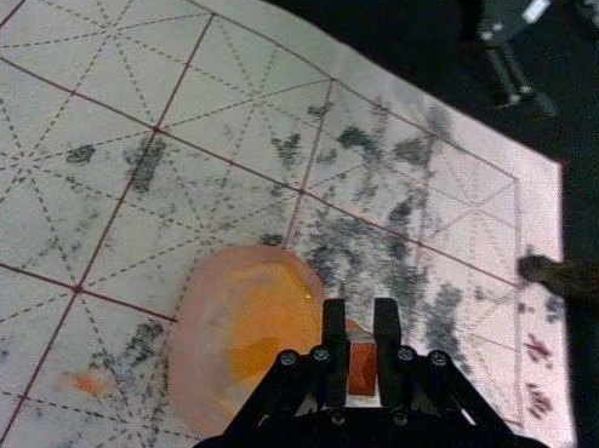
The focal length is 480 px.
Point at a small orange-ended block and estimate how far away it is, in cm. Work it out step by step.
Location: (361, 377)
Opposite edges: (361, 395), (364, 340)
Size in pixels = √((364 - 361)² + (395 - 340)²) = 55 px
Real size ≈ 1.8 cm
Distance from the camera = focal length × real size / size in pixels = 480 × 1.8 / 55 = 15.7 cm
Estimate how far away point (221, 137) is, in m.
0.306
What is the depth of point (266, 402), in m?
0.122
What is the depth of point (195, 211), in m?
0.279
